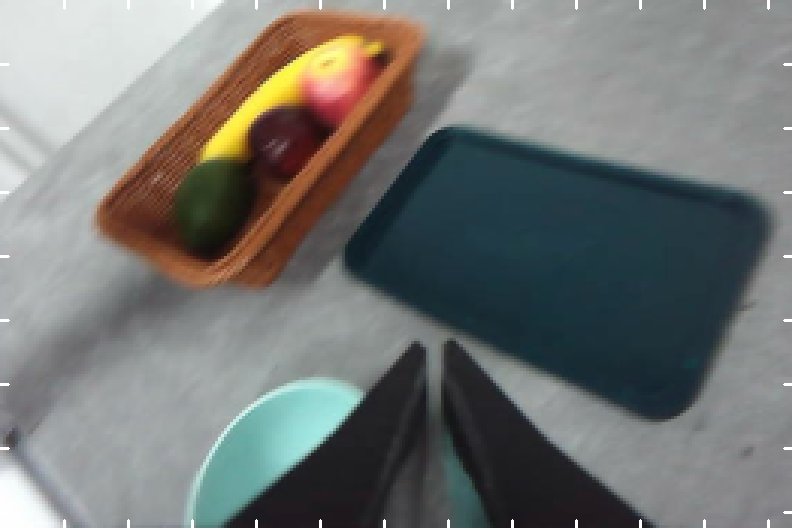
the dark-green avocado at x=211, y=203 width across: 6.0 centimetres
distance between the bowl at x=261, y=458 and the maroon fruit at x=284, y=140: 25.1 centimetres
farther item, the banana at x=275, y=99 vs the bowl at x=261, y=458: the banana
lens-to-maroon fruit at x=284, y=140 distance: 51.4 centimetres
